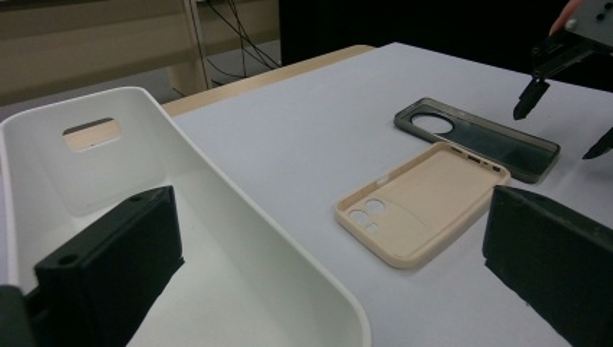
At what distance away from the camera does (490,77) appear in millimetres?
514

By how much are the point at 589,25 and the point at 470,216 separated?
0.607 ft

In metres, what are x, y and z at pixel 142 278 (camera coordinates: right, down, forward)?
(-0.040, 0.025, 0.076)

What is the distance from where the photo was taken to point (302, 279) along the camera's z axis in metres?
0.141

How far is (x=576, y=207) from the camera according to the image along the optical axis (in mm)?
279

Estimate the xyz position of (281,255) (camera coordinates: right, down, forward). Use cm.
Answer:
(-1.2, 3.8, 14.7)

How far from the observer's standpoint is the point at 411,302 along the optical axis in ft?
0.684

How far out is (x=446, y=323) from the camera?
0.648ft

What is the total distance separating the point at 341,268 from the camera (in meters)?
0.231

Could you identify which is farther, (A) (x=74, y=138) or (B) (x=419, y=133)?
(A) (x=74, y=138)

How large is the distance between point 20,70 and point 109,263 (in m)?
1.670

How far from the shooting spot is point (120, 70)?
57.16 inches

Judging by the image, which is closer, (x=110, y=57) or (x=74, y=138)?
(x=74, y=138)

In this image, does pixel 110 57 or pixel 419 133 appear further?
pixel 110 57

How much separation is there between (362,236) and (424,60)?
46.1cm

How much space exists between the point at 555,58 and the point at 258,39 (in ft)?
5.512

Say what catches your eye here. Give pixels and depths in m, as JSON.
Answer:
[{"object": "beige phone case", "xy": [422, 201], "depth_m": 0.285}]

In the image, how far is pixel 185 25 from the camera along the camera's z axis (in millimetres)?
1518
